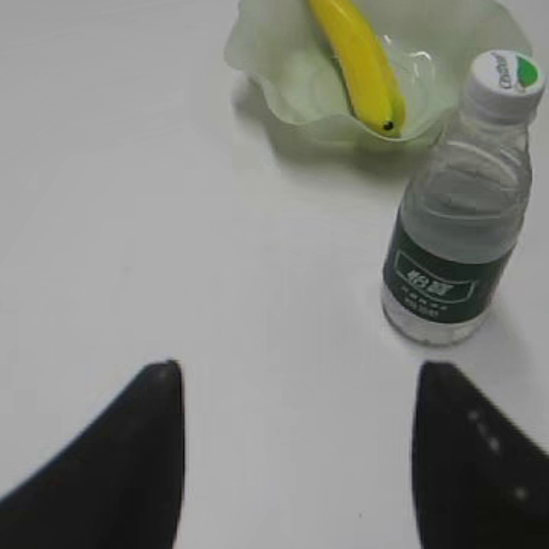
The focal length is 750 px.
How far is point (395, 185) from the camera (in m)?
0.501
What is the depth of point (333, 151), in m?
0.521
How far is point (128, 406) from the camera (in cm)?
10.0
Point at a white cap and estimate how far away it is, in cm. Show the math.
Location: (505, 81)
Edges: (468, 74), (539, 98)
Span in pixels = √((539 − 468)² + (98 − 74)²) = 75 px
True span ≈ 3.0 cm
Depth = focal length × true span ÷ span in pixels = 750 × 3.0 ÷ 75 = 30.0 cm
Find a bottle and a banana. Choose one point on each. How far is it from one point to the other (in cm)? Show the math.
Bottle: at (461, 208), depth ≈ 33.9 cm
Banana: at (369, 81), depth ≈ 50.4 cm
Difference across the image ≈ 8.9 cm
Depth difference = 50.4 − 33.9 = 16.5 cm
Total distance = √(difference across the image² + depth difference²) = √(8.9² + 16.5²) = 18.7 cm
